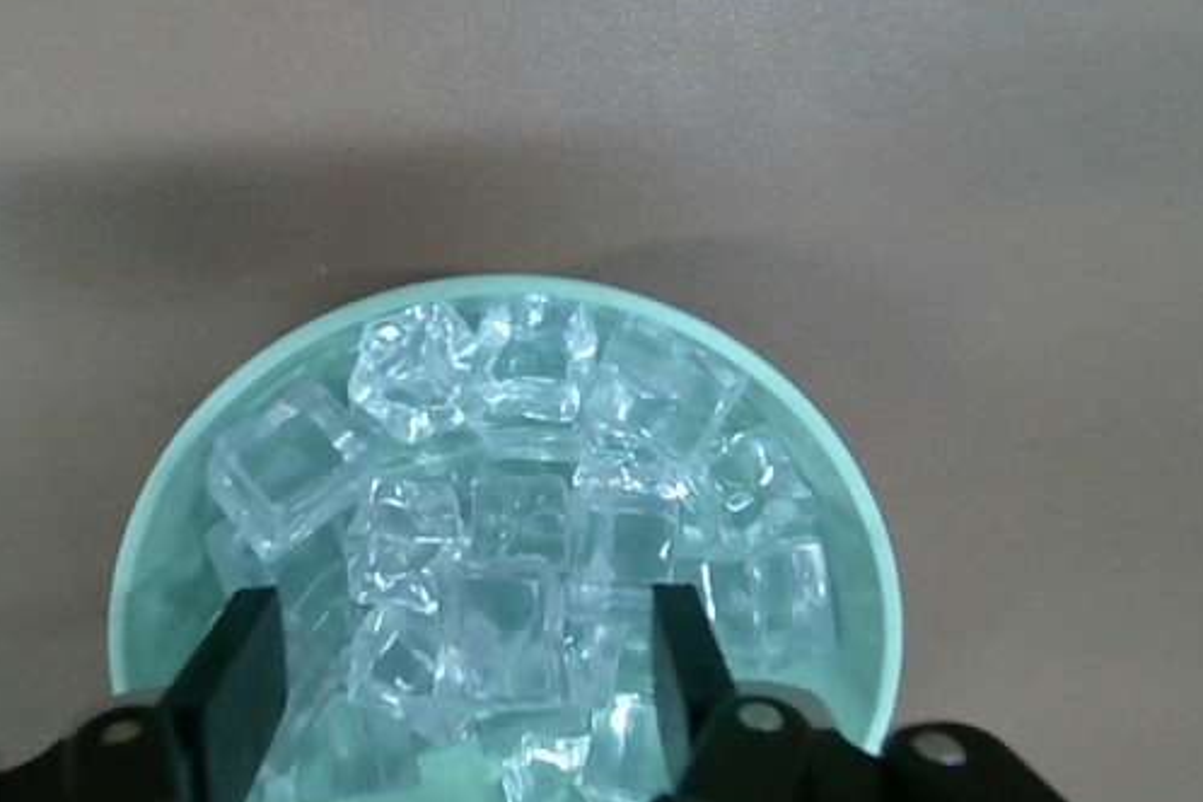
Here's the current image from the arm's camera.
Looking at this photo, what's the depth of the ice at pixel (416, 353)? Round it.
Estimated at 16 cm.
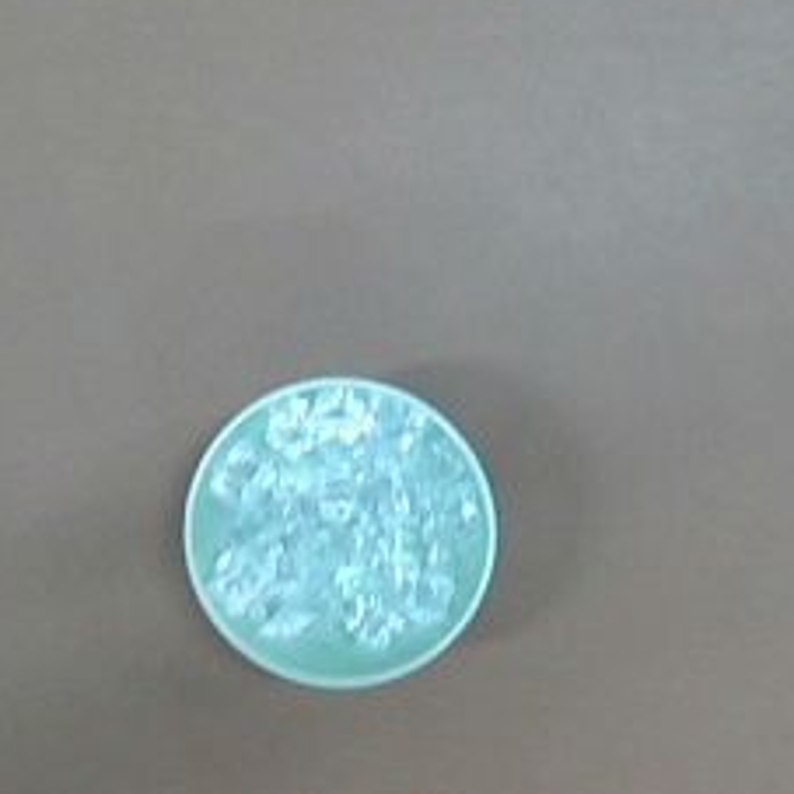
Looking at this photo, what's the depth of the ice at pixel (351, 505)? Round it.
Estimated at 60 cm.
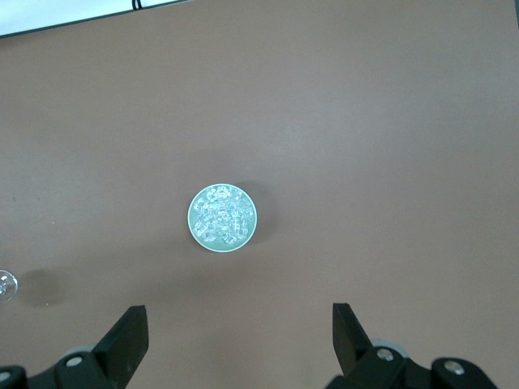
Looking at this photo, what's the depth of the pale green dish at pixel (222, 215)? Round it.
Estimated at 63 cm.
